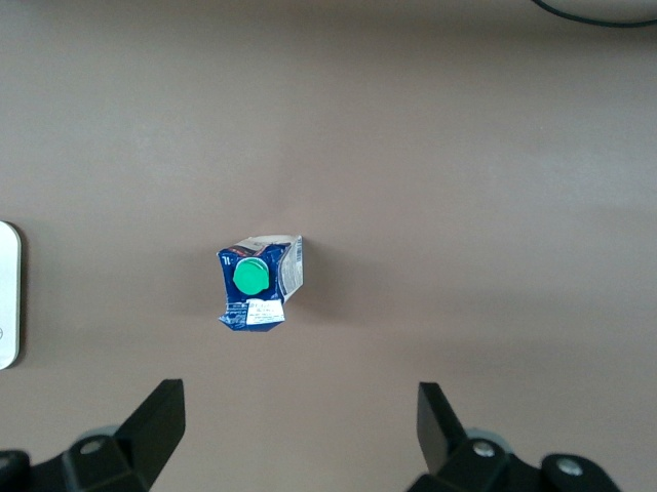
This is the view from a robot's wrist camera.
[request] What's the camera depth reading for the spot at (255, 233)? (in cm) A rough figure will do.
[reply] From where the picture was taken, the spot at (255, 233) is about 55 cm away.
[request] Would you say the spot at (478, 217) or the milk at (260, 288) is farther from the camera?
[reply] In this photo, of the spot at (478, 217) and the milk at (260, 288), the more distant one is the spot at (478, 217).
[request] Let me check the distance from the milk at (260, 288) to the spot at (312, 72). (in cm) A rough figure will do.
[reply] The 3D distance between the milk at (260, 288) and the spot at (312, 72) comes to 32 cm.
